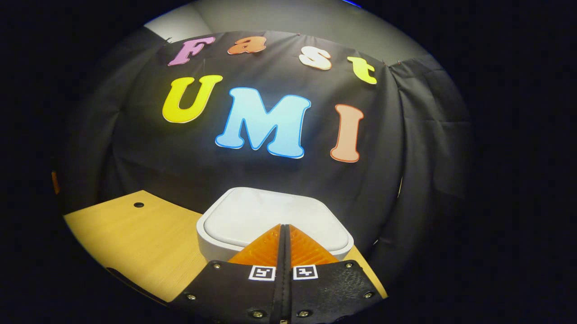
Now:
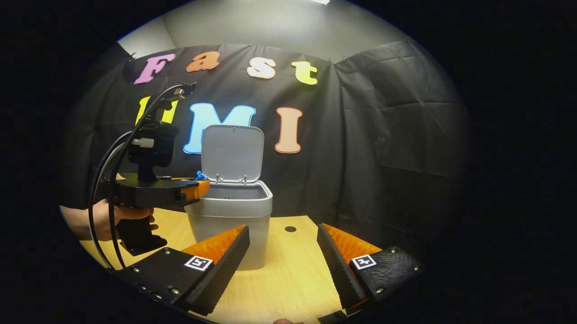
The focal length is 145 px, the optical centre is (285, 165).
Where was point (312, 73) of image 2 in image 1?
[369, 71]
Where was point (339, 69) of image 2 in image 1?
[395, 73]
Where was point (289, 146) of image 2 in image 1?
[346, 154]
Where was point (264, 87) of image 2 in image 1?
[320, 78]
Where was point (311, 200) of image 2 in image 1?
[356, 218]
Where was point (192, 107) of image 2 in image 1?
[232, 91]
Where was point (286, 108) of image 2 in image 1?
[345, 106]
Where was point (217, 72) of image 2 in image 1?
[264, 57]
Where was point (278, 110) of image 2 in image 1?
[337, 106]
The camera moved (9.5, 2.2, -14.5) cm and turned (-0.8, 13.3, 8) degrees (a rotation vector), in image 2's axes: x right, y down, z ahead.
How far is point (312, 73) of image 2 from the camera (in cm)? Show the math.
In image 1: (369, 71)
Lens distortion: too large to triangulate
Depth ≈ 83.9 cm
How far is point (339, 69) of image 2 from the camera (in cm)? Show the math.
In image 1: (395, 73)
Lens distortion: too large to triangulate
Depth ≈ 86.9 cm
